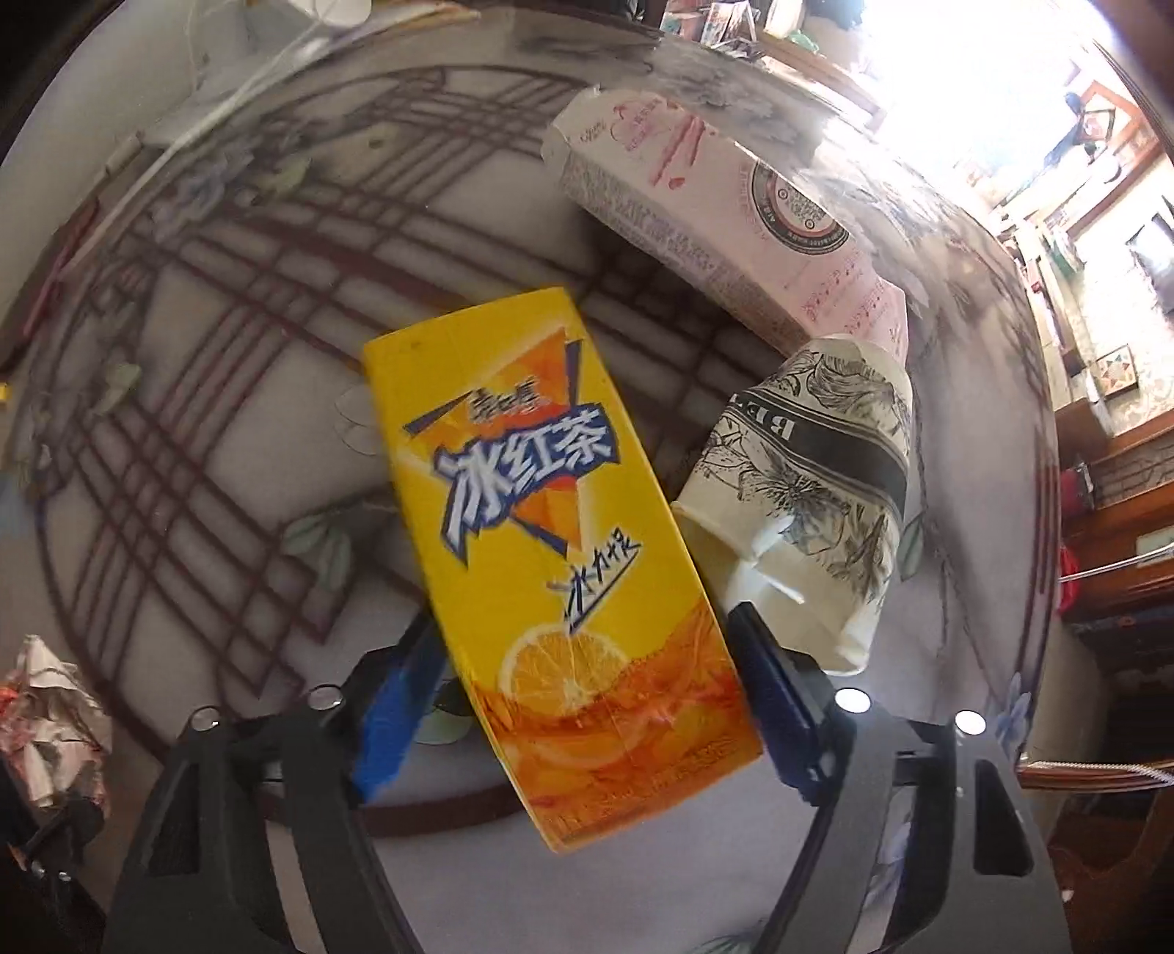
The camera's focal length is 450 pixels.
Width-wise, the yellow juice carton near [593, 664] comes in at 5.1 cm.
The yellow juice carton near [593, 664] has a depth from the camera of 8.3 cm.
